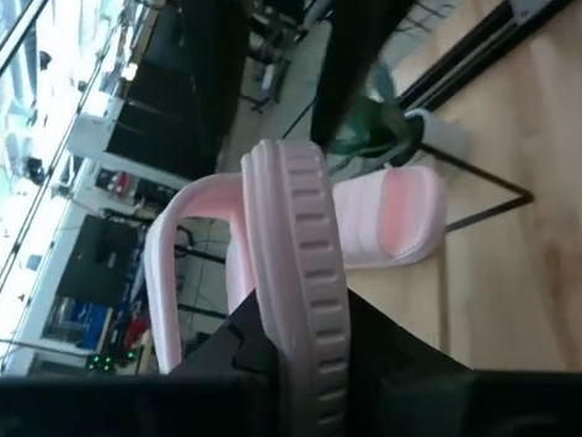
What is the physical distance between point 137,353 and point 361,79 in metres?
3.11

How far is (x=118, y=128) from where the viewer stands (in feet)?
15.48

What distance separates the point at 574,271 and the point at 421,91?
40.4cm

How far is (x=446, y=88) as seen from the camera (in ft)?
2.13

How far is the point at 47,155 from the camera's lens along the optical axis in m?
4.29

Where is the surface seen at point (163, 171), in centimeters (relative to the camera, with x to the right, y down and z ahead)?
(-164.8, -59.8, 499.9)

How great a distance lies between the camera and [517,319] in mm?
443

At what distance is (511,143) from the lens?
0.52m

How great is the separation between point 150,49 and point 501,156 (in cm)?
477.1

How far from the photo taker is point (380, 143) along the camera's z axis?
1.771 ft

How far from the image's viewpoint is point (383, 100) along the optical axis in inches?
20.94

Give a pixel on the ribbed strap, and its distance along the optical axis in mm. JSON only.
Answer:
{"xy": [300, 268], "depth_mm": 77}

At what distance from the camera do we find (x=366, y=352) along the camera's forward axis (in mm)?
69

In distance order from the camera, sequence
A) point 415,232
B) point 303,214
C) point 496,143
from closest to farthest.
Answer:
1. point 303,214
2. point 415,232
3. point 496,143

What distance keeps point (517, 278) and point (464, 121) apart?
10.18 inches

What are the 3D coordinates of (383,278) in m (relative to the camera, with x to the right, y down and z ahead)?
(0.097, 0.064, 0.431)

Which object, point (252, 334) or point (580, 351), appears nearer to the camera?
point (252, 334)
